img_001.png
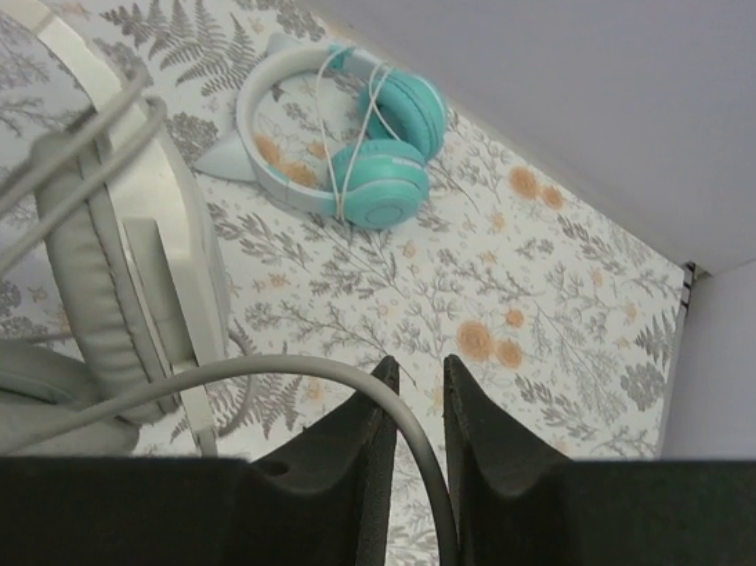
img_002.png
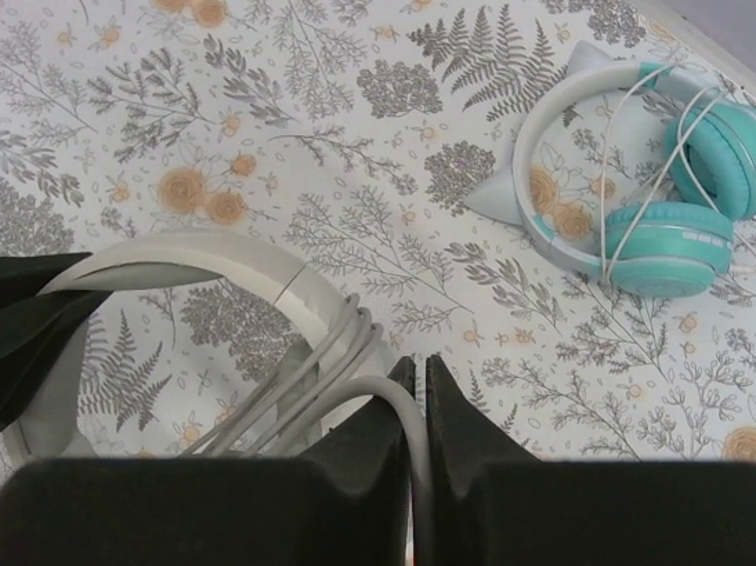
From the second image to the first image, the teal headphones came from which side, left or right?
Right
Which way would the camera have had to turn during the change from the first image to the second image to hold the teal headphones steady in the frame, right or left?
Right
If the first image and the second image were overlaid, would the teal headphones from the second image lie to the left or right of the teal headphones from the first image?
Right
